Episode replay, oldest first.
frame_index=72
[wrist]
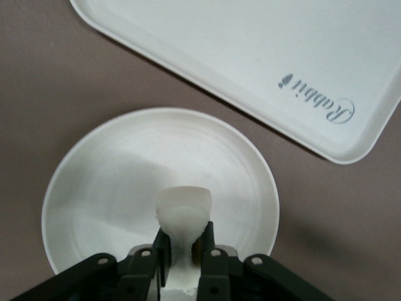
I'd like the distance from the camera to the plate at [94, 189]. 202 millimeters.
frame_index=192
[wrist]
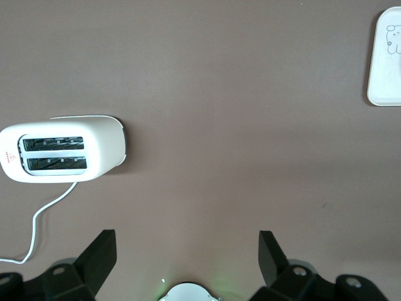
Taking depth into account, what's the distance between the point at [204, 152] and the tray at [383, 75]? 477 millimeters.
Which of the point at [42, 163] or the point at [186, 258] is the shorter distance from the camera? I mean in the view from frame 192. The point at [42, 163].
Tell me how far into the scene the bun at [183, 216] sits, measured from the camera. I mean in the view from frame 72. 134 millimeters.
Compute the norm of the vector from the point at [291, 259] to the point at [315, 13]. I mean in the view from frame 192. 653 millimeters.
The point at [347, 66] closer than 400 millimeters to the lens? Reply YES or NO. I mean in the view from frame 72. YES.
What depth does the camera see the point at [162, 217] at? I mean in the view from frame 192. 690 millimeters.
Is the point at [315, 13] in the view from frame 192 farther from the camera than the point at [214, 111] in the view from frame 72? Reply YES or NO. YES.
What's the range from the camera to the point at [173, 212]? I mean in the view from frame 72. 134 millimeters.
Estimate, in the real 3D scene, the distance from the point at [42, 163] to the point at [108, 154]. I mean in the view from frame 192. 149 millimeters.
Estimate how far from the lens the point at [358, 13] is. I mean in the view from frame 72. 222 millimeters.
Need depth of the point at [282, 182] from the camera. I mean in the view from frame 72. 243 millimeters.
